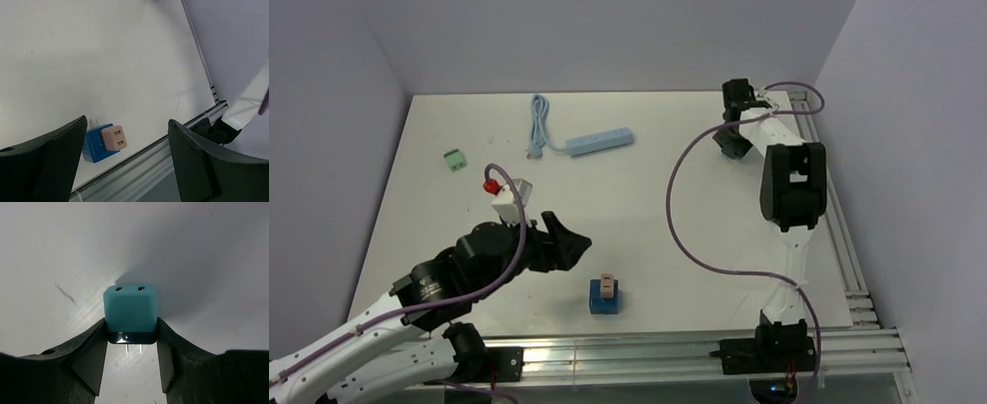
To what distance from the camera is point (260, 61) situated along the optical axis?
0.601m

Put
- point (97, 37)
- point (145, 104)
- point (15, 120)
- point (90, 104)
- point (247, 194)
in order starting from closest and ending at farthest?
point (247, 194), point (15, 120), point (90, 104), point (97, 37), point (145, 104)

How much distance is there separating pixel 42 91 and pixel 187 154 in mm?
314

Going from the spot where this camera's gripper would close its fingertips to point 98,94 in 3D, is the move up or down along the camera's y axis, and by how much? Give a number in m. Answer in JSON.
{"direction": "up", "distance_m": 0.035}

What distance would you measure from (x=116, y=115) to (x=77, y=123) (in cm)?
28.1

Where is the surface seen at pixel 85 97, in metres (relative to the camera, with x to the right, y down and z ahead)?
(-0.109, -0.010, 0.370)

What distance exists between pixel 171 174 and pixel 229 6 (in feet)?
2.138

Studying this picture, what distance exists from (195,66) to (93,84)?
0.447 metres

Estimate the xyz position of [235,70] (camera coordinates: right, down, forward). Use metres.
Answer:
(0.420, -0.129, 0.675)

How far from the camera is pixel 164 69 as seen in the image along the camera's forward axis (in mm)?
545

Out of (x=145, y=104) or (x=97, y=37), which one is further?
(x=145, y=104)

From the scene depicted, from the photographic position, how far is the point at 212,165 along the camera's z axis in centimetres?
6.6

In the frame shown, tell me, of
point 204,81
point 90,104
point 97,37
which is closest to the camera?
point 90,104

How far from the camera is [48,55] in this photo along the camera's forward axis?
34.1cm

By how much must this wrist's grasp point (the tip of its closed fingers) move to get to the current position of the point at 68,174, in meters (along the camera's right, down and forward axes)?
(-0.038, 0.031, -0.040)

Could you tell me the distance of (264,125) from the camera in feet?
2.144

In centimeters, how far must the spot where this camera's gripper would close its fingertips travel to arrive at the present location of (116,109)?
26.3

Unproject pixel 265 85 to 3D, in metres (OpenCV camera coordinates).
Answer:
(0.283, -0.035, 0.350)

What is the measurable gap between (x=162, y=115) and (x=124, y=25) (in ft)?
0.940

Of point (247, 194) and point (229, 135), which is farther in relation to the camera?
point (229, 135)

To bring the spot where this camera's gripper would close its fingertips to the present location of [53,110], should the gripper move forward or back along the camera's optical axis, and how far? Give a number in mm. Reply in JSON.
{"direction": "forward", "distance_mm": 177}

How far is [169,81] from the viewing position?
1.801 feet

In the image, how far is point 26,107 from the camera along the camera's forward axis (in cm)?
30.1

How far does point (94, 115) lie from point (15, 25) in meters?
0.235

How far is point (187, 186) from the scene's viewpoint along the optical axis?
95 millimetres

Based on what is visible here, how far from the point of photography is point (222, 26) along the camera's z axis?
664 millimetres

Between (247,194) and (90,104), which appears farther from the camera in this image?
(90,104)
